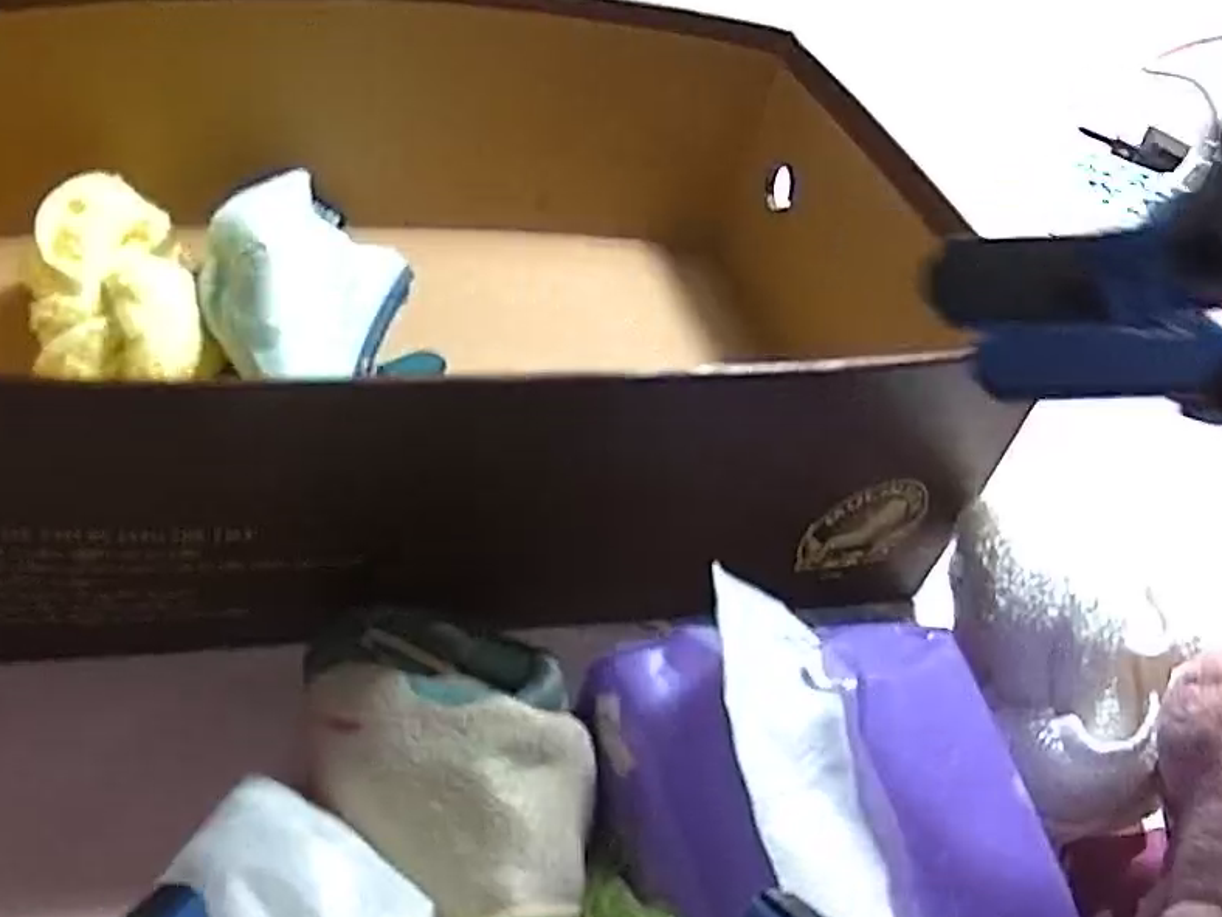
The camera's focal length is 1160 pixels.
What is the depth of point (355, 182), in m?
0.43
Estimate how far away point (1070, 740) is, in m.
0.28
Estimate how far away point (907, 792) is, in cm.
24.0
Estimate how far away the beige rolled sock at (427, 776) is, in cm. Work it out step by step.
Physical span ~ 6.5 cm
Endpoints: (309, 780), (596, 771)
Apparent span = sqrt((596 - 309)**2 + (780 - 771)**2) = 287 px
Depth = focal length * physical span / apparent span = 1160 * 6.5 / 287 = 26.3 cm
